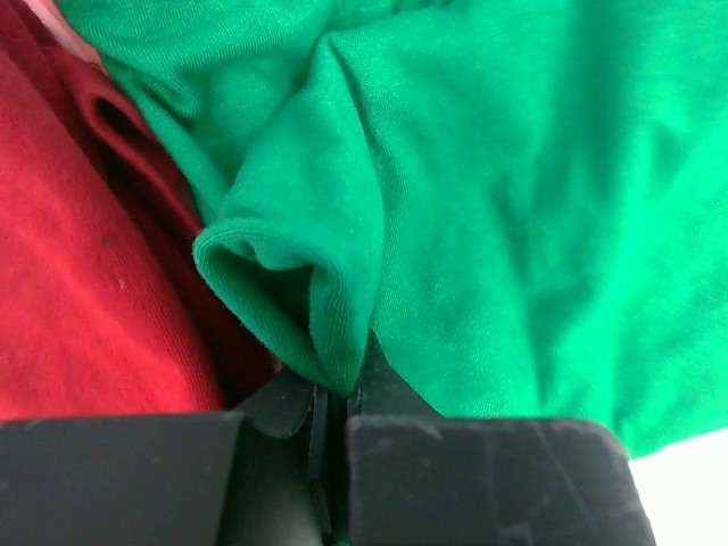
Range to the red shirt located at 80,284? Approximately 105 millimetres
The spot at pixel 365,333 or the spot at pixel 635,378, farther from camera? The spot at pixel 635,378
Can you tell how far the green shirt located at 512,205 is from the camera? Approximately 140 millimetres
What's the z-distance of the spot at pixel 137,32 from the camera? Approximately 104 millimetres
The spot at pixel 107,213 or the spot at pixel 518,407, farther from camera? The spot at pixel 518,407
please estimate depth for the spot at pixel 684,457 Approximately 206 millimetres
Need depth of the spot at pixel 420,106 from the camera. Approximately 126 millimetres
